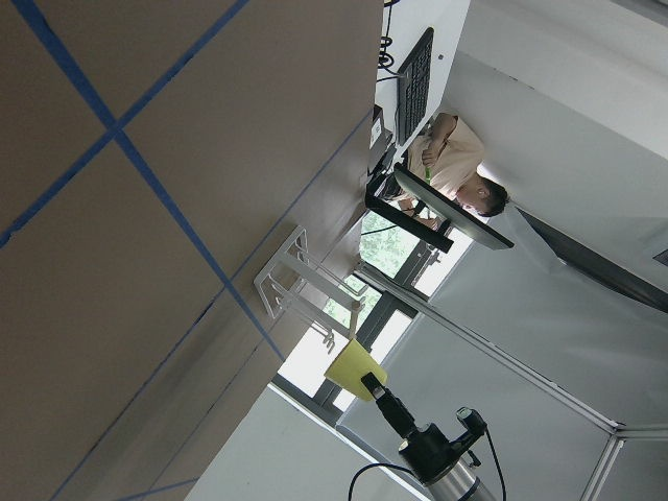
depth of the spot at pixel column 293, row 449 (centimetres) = 236.2
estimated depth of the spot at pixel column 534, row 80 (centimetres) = 219.7
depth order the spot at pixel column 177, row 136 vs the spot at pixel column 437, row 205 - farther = spot at pixel column 437, row 205
